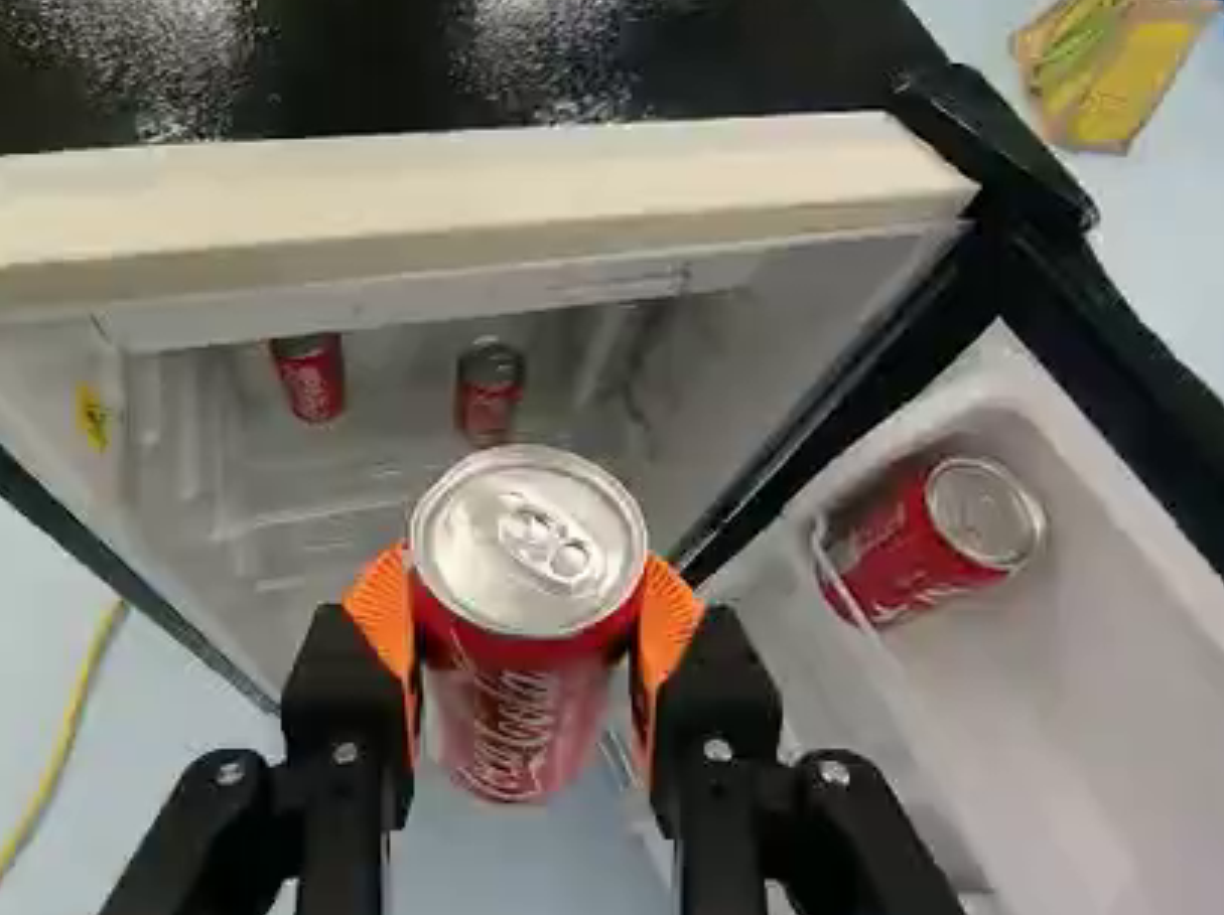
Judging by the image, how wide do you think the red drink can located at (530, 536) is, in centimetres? Roughly 5.0 centimetres.
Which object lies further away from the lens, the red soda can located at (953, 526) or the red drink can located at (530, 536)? The red soda can.
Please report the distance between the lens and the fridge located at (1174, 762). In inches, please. Roughly 11.9 inches.
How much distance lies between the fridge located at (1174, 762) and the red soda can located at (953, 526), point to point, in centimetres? Roughly 13.3 centimetres.
